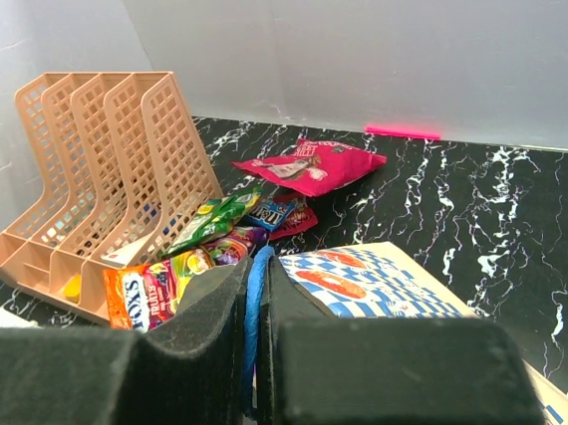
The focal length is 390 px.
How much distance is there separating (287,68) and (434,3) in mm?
327

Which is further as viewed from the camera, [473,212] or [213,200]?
[213,200]

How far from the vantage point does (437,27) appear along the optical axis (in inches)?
26.88

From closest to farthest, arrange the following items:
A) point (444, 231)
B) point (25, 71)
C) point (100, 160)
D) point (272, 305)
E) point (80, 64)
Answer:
point (272, 305) < point (444, 231) < point (100, 160) < point (25, 71) < point (80, 64)

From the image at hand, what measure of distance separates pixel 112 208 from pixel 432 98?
0.655 metres

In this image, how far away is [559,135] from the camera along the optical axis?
703 mm

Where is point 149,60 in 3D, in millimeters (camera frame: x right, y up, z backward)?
(-363, 413, -1056)

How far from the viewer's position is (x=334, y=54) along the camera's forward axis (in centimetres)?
80.3

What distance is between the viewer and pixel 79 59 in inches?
34.92

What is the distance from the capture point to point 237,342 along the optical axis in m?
0.100

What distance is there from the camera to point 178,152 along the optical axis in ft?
2.135

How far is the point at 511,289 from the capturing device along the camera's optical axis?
1.734 feet

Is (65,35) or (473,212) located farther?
(65,35)

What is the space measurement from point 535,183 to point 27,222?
93.1cm

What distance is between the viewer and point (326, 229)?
26.62 inches

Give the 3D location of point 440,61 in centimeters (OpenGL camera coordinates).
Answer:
(28.6, 27.6, -71.8)

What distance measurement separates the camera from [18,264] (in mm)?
665

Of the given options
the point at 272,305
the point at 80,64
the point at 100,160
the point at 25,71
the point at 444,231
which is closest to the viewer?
the point at 272,305

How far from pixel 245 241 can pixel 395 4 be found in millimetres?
489

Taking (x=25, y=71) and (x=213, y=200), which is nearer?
(x=213, y=200)

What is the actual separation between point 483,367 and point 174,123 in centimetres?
64.7

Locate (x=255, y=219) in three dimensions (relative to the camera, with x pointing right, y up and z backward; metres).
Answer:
(-0.050, -0.012, -0.681)
